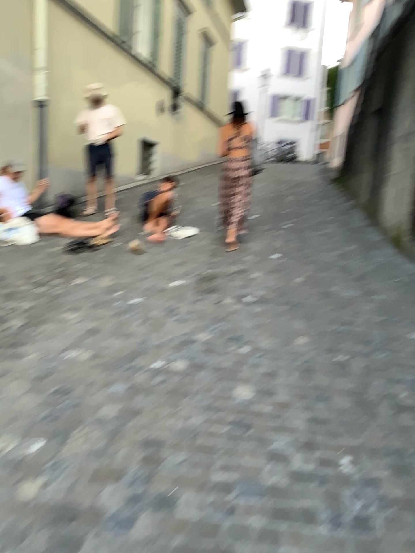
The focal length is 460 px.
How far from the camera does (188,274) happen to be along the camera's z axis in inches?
167

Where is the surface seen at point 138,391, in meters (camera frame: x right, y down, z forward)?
(-0.34, 0.61, 2.31)

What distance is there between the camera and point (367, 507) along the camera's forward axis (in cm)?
169

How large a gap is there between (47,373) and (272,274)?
2.71m

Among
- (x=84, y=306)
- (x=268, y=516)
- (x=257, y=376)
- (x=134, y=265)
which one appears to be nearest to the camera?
(x=268, y=516)

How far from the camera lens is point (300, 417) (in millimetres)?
2252

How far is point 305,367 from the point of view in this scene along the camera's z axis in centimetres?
275

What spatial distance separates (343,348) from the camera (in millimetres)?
3041

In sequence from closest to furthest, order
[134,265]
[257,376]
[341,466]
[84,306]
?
[341,466] < [257,376] < [84,306] < [134,265]

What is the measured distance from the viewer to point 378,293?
4.02 meters

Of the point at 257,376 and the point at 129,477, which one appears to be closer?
the point at 129,477

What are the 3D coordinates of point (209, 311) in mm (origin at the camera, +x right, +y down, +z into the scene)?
(22, 307, 3463)

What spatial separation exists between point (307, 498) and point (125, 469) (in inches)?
27.4

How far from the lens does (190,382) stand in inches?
95.4

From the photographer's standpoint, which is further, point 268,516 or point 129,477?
point 129,477

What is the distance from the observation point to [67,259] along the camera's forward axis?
426 cm

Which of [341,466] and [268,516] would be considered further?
[341,466]

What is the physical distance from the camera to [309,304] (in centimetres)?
384

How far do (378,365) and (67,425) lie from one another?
1.83 meters

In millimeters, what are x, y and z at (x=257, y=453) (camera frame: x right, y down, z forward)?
(214, 778, 1950)

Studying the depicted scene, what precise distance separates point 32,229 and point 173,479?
3.82 meters

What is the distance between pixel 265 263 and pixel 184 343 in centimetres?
226

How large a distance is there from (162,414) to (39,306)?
150cm
